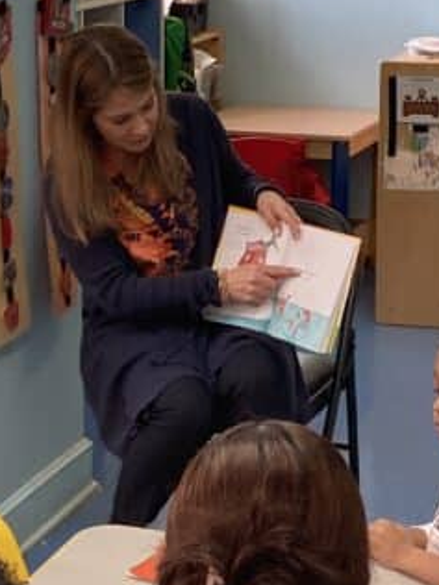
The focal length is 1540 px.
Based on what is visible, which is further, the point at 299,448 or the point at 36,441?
the point at 36,441

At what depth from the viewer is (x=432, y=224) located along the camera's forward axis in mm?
5333

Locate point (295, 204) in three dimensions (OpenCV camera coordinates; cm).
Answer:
(18, -21, 359)

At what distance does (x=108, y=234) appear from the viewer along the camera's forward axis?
3.05 meters

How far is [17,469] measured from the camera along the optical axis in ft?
11.6

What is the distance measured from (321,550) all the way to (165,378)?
1.95 meters

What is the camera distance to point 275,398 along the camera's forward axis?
122 inches

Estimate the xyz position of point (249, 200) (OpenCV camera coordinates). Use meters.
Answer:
(0.06, -0.19, 3.23)

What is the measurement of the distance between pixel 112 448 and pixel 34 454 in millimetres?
518

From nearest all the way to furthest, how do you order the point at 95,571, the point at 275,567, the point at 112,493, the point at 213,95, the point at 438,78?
1. the point at 275,567
2. the point at 95,571
3. the point at 112,493
4. the point at 438,78
5. the point at 213,95

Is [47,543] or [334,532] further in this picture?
[47,543]

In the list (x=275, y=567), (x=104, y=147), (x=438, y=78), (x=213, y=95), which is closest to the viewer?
(x=275, y=567)

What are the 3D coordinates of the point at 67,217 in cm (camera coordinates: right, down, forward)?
(-30, -15, 303)

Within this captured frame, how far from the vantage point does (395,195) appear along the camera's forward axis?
211 inches

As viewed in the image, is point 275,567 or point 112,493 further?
point 112,493

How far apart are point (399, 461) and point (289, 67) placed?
248 centimetres

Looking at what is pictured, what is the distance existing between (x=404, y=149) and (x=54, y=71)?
6.75ft

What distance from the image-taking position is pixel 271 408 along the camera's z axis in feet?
10.2

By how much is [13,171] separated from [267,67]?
9.76 ft

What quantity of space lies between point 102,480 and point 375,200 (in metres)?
2.56

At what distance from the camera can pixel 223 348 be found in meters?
3.08

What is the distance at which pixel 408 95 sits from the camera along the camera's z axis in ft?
17.3

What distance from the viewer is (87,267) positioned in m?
3.06
